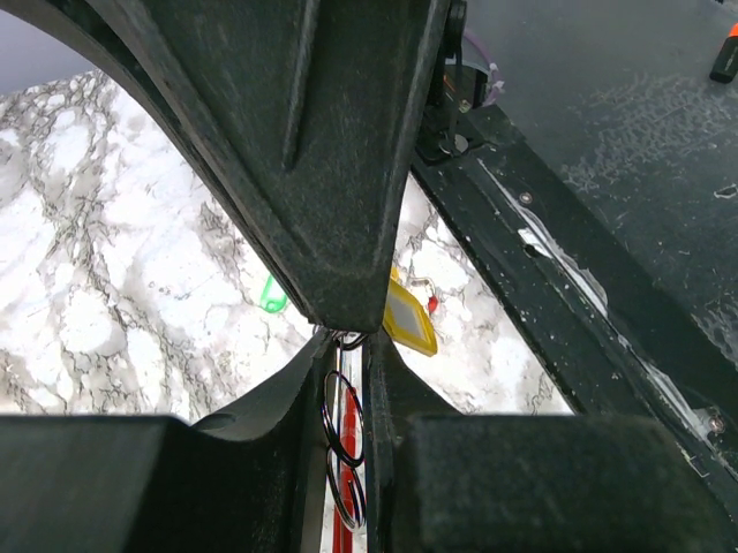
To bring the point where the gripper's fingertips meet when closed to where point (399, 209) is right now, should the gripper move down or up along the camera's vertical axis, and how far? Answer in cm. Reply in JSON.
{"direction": "up", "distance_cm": 3.3}

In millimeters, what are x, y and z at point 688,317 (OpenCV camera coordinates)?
(261, 29, 369)

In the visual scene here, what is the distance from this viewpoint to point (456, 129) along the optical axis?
19.39 inches

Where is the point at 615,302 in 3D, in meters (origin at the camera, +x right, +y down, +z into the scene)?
(0.204, 0.017, 0.380)

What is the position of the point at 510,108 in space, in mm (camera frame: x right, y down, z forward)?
(156, -198, 511)

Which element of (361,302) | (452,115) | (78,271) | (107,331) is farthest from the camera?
(452,115)

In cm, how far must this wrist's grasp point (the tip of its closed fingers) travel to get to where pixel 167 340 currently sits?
28.4

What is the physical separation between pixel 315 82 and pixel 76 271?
43.0cm

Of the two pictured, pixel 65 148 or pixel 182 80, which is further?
pixel 65 148

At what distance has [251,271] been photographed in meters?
0.411

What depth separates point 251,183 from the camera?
0.262 ft

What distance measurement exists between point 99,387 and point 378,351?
1.094 ft

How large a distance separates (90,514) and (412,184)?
1.468ft

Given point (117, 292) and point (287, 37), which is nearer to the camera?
point (287, 37)

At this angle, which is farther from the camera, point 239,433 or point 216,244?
point 216,244

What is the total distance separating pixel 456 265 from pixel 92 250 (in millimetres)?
345

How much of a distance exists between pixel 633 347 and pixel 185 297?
379 millimetres

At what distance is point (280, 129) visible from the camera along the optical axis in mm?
81

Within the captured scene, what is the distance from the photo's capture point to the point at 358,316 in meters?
0.089

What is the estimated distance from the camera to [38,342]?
382 mm

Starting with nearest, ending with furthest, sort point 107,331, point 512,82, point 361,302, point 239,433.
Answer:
point 239,433
point 361,302
point 107,331
point 512,82

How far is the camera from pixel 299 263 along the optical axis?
0.084 meters

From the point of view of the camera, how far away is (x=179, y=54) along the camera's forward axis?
74 mm

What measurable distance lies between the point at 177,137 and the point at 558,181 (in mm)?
425

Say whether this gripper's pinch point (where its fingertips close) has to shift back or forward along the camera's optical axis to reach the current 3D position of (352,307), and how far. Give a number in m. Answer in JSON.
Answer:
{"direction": "back", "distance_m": 0.061}

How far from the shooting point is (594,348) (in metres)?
0.361

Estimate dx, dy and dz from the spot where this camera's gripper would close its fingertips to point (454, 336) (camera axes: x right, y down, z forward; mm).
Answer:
(74, 26, 221)
